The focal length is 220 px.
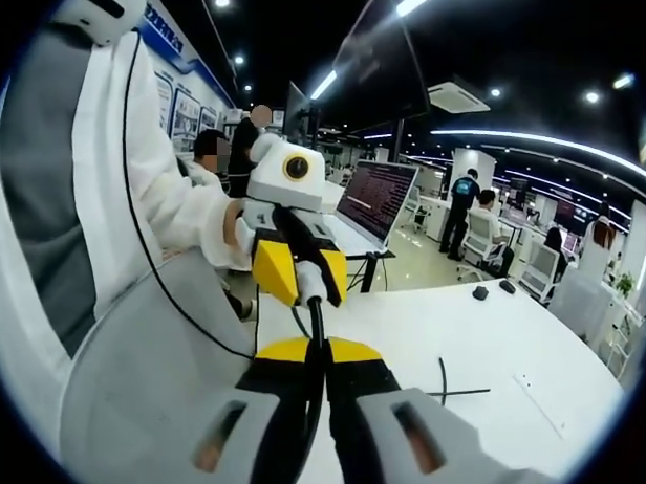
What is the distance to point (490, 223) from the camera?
6.593ft

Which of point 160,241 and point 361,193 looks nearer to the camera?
point 160,241

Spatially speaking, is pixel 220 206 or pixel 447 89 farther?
pixel 447 89

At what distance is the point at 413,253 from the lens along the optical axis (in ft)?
10.427

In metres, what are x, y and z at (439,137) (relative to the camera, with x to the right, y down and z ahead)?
(3.026, -2.694, 4.687)

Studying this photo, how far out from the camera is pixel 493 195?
202.4cm

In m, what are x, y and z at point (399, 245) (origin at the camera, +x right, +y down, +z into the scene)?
(1.226, 0.060, 3.430)

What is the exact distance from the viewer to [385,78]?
0.428 metres

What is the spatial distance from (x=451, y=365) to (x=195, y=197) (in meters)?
0.601

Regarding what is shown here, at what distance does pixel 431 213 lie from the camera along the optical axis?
3.959 metres

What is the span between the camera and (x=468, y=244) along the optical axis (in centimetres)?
243.6

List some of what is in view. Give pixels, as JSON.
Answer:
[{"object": "black cable", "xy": [317, 327]}]

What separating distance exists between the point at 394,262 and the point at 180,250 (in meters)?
2.762

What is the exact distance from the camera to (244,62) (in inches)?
103.05

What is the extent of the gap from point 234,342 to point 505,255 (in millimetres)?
3161

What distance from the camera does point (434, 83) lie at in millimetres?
2062

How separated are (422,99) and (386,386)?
46.9 centimetres

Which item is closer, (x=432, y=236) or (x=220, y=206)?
(x=220, y=206)
